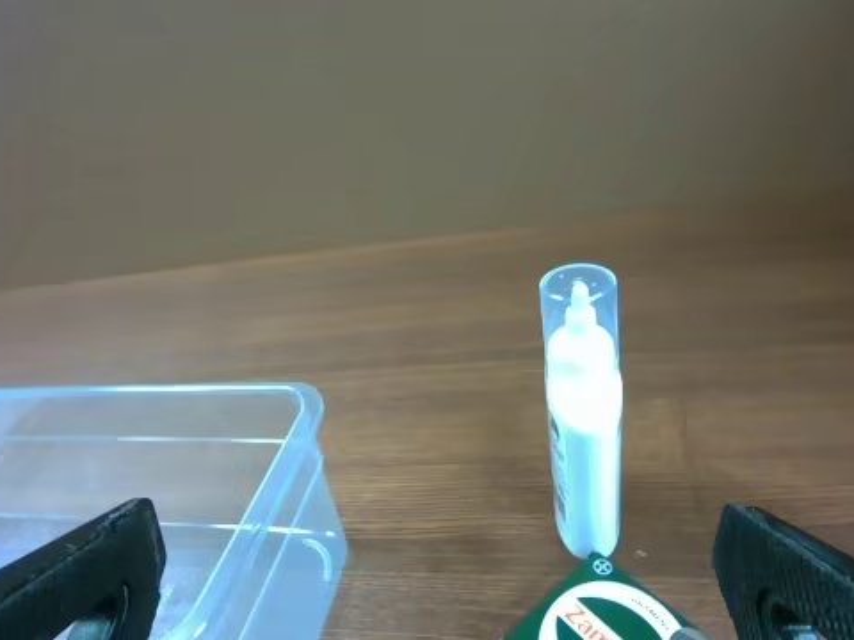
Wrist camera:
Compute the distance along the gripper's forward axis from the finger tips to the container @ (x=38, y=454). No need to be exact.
The approach depth from the fingertips to the container @ (x=38, y=454) is about 18 cm.
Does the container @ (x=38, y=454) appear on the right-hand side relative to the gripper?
No.
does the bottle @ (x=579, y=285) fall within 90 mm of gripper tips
No.
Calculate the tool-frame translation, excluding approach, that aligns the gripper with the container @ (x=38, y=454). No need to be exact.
The in-plane displacement from the gripper axis to the container @ (x=38, y=454) amounts to 23 cm left and 13 cm down.
